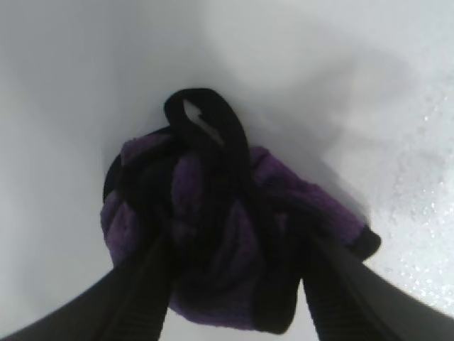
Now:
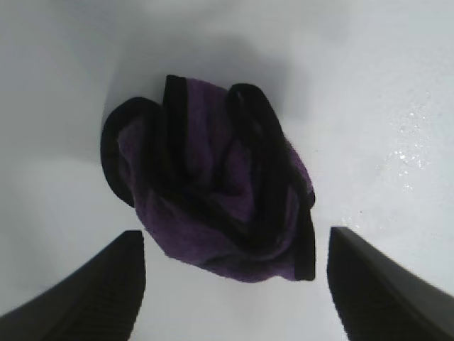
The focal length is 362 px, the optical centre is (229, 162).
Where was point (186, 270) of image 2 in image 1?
hidden
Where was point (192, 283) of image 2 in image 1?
hidden
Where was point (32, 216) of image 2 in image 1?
out of view
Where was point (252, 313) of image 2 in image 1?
out of view
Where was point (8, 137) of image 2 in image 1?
out of view
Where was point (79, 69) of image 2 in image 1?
out of view
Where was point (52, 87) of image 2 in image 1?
out of view
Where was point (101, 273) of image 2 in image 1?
on the gripper
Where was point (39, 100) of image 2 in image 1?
out of view
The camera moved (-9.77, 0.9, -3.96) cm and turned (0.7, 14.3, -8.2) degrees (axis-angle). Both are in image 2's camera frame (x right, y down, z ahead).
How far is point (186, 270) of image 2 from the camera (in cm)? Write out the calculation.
In image 1: hidden, so can't triangulate
Depth ≈ 20.7 cm
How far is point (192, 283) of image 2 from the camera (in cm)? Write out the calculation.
In image 1: hidden, so can't triangulate
Depth ≈ 21.0 cm
